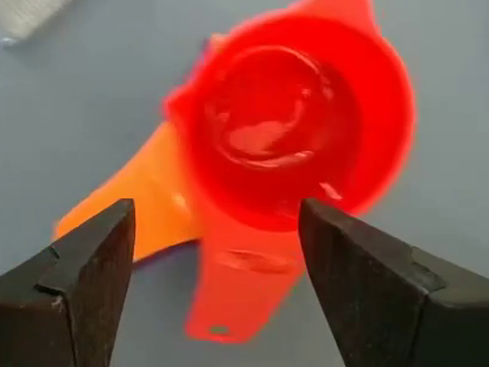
The left/right displacement of the red measuring cup relative to the tool tip is 0.03 m right.
The axial distance from the jaws to the red measuring cup is 0.07 m.
